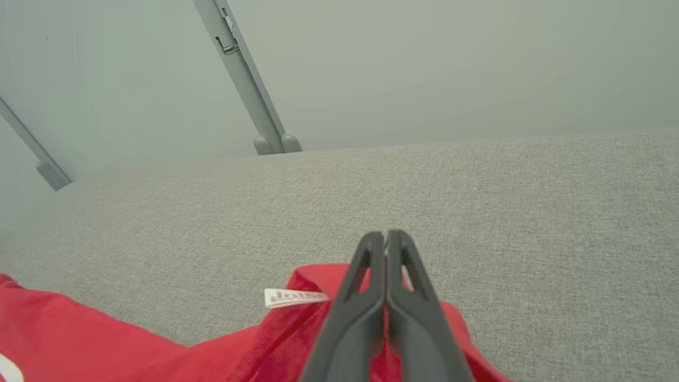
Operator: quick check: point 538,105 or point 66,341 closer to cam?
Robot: Point 66,341
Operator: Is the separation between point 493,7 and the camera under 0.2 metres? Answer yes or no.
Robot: No
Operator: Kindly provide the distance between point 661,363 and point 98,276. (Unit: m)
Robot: 0.402 metres
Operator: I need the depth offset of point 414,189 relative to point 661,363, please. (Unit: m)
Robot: 0.164 metres
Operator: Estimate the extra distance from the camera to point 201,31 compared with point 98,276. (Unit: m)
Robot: 0.393 metres
